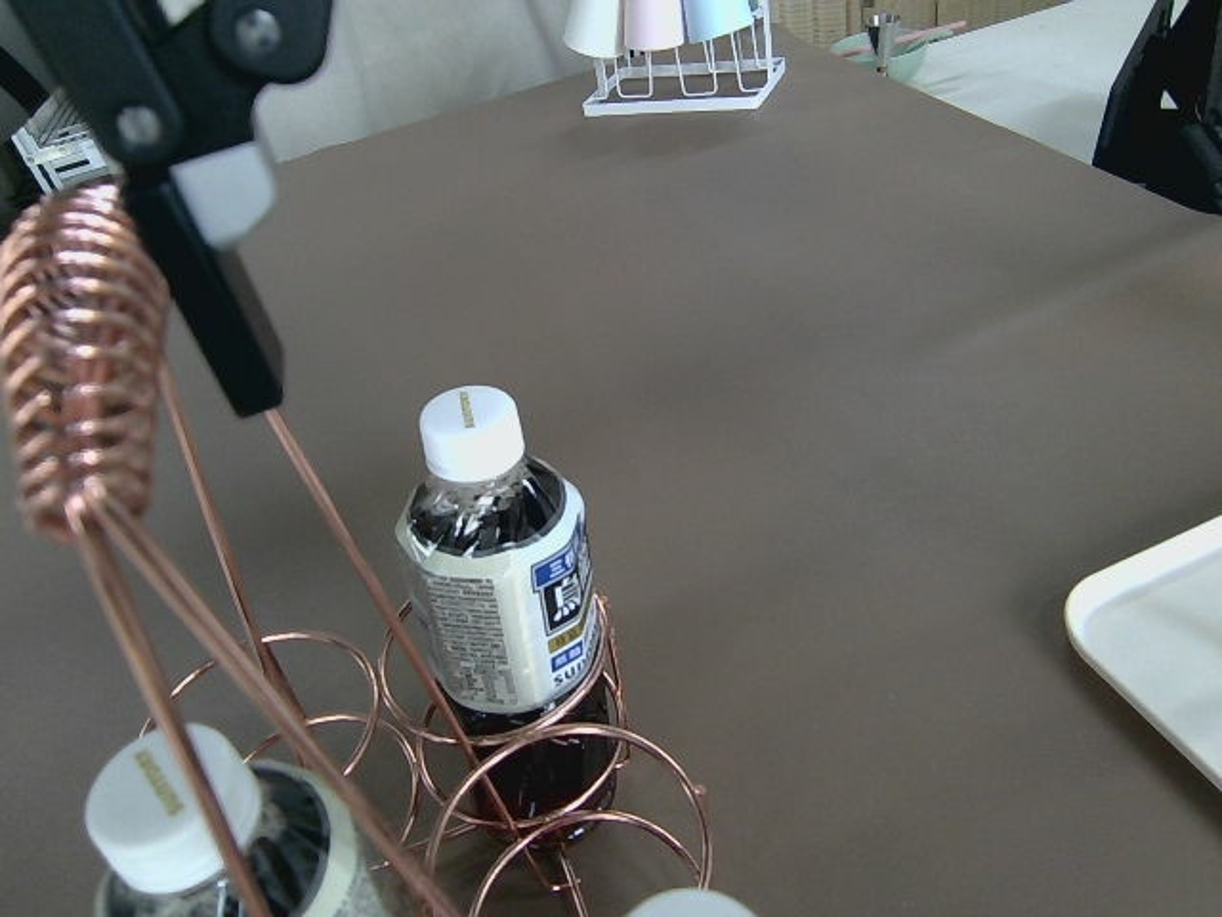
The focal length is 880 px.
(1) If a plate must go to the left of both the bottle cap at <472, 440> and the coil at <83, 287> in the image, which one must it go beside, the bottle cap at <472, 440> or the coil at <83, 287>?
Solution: the coil
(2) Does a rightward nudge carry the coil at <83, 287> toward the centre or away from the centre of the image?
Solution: toward the centre
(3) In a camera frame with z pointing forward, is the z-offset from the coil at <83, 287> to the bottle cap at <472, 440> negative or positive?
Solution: positive
